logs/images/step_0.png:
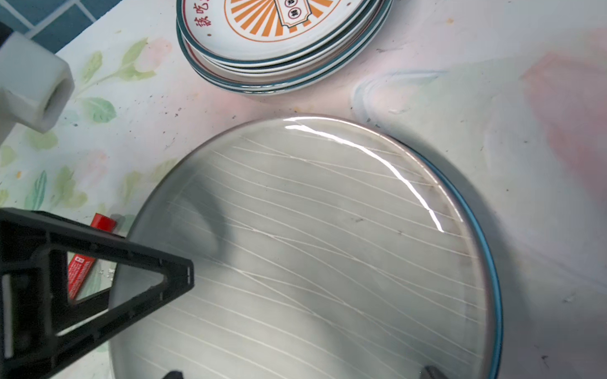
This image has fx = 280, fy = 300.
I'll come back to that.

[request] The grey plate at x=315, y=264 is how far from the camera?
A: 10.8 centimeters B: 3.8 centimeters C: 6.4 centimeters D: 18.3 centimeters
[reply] D
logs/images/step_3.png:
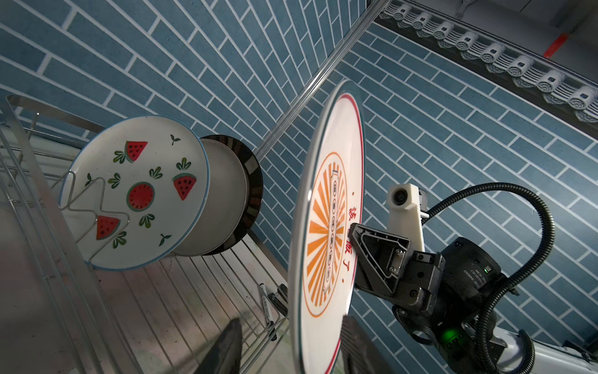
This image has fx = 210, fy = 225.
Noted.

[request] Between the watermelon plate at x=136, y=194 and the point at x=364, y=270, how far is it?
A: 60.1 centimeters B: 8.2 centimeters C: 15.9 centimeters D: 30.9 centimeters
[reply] D
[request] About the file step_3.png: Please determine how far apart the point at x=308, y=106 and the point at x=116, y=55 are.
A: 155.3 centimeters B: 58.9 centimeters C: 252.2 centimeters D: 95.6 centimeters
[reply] B
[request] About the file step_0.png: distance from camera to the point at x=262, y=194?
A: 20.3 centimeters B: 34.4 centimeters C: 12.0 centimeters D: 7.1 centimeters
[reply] A
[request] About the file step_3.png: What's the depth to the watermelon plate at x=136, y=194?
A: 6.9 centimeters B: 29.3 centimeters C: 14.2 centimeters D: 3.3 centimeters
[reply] B
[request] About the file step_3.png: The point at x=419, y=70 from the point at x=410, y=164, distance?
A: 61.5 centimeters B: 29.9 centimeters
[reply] B
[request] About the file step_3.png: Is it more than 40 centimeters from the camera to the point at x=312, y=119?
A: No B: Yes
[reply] B
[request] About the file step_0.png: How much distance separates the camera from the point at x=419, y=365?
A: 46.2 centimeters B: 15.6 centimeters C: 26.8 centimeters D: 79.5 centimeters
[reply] B
